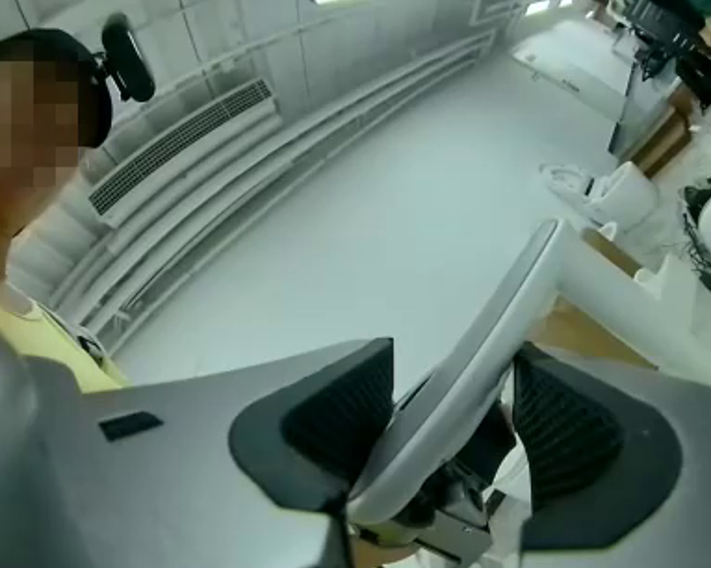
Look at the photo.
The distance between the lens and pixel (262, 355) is 6.1 ft.
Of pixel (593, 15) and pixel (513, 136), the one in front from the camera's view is pixel (513, 136).
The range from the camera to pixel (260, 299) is 6.5 ft.
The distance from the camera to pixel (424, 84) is 7.5 ft.
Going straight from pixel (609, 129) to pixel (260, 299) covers 13.8 ft.
